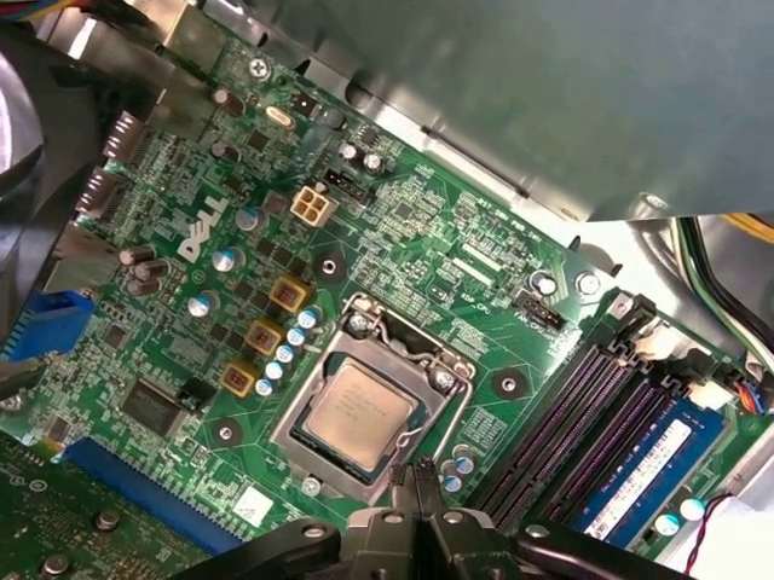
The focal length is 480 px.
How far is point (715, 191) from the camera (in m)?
0.074
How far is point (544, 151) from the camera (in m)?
0.109
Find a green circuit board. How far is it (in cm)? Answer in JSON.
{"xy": [426, 244], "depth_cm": 16.5}
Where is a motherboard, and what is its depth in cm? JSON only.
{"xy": [323, 313], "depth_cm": 17.0}
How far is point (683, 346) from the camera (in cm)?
15.0
